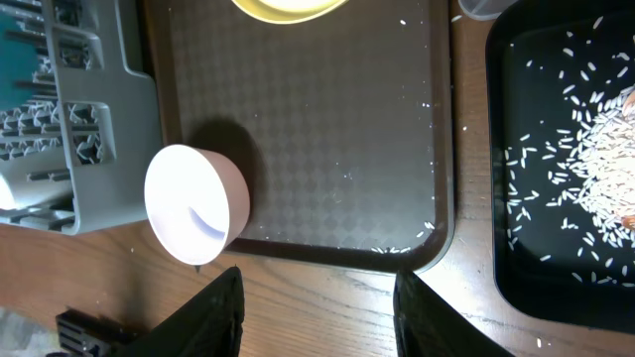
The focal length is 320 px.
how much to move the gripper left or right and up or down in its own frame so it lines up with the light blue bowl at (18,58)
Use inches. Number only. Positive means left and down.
[+11.6, -1.9]
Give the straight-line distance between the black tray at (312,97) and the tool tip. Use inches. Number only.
8.5
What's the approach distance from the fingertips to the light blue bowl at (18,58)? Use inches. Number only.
10.4
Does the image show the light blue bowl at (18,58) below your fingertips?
no
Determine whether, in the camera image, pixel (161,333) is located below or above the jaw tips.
below
